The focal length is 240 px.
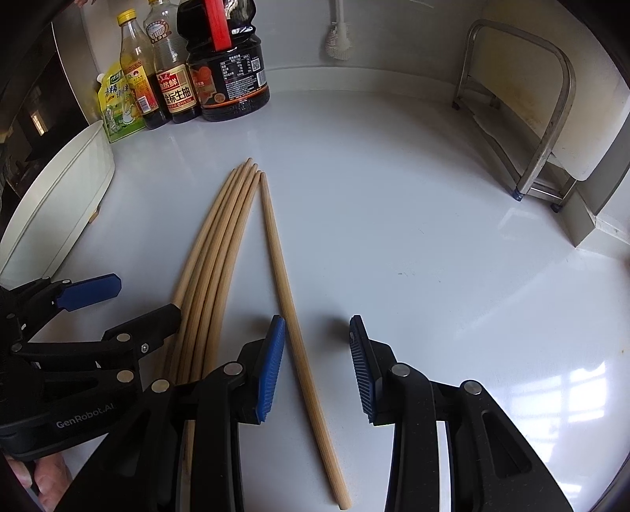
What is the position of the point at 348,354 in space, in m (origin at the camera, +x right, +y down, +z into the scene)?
(0.017, 0.046, 0.122)

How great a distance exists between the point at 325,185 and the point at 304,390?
0.484ft

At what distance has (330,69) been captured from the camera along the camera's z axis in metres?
0.270

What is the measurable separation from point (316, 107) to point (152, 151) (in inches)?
9.18

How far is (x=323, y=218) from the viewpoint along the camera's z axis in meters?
0.168

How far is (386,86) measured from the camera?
28.0 centimetres

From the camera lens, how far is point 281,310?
0.136 metres

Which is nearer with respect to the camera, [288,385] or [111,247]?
[288,385]

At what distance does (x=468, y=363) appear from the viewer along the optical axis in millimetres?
113

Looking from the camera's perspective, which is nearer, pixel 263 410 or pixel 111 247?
pixel 263 410

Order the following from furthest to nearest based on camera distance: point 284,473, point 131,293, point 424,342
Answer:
point 131,293
point 424,342
point 284,473

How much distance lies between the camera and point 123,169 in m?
0.243

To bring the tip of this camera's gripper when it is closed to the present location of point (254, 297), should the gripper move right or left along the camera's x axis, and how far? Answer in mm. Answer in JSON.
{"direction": "left", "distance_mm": 38}

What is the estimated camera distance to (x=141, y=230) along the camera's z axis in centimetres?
17.7

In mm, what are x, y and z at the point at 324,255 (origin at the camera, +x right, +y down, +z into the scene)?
(5, -8, 153)

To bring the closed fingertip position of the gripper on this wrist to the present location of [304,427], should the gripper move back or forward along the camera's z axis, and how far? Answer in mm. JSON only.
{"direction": "back", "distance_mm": 25}

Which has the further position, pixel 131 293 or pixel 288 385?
pixel 131 293

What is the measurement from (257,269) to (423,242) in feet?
0.370

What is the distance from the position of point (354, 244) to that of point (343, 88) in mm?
296

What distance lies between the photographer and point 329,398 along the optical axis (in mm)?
111

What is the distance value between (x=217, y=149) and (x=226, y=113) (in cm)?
7.9

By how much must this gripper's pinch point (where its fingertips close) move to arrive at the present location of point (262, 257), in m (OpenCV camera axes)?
(-0.036, -0.044, 0.025)

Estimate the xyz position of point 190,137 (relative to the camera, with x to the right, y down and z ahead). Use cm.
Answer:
(-16.6, -17.2, 25.4)

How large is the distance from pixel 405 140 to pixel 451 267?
0.506 feet

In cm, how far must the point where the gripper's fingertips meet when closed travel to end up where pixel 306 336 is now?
0.6

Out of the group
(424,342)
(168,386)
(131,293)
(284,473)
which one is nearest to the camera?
(168,386)

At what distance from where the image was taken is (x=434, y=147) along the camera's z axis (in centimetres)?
21.3
